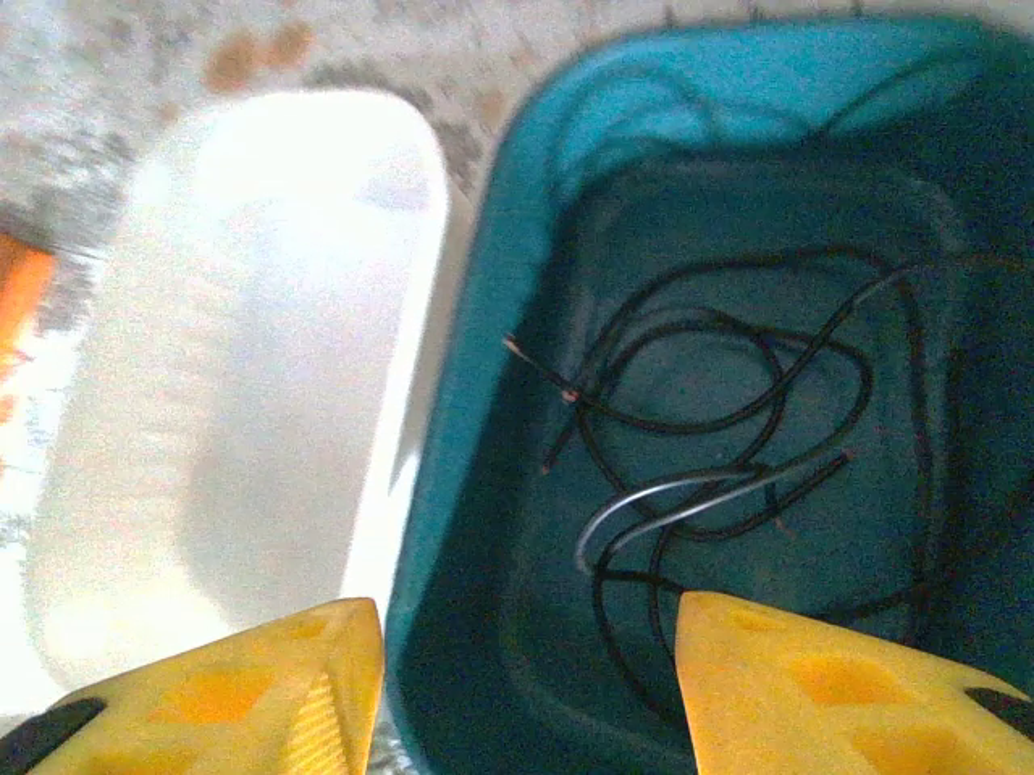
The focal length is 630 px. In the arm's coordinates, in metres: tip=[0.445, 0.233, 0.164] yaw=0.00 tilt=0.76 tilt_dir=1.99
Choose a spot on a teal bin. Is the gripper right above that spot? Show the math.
Teal bin: at (680, 146)
Spot straight below the gripper: (672, 576)
Error right in the picture ≈ 0.018 m
Error up in the picture ≈ 0.156 m
Picture right, in the arm's axes = (cos(yaw), sin(yaw)) = (cos(0.00), sin(0.00)) = (1.000, 0.000)
Picture up, in the arm's axes = (-sin(yaw), cos(yaw)) = (0.000, 1.000)
Move = error right * picture right + error up * picture up = 0.018 * (1.000, 0.000) + 0.156 * (0.000, 1.000) = (0.018, 0.156) m
Target = tip + move = (0.445, 0.233) + (0.018, 0.156) = (0.463, 0.389) m
Distance to move = sqrt(0.018^2 + 0.156^2) = 0.157 m
Lined up (within 0.02 m)? 0.157 >= 0.02, so no
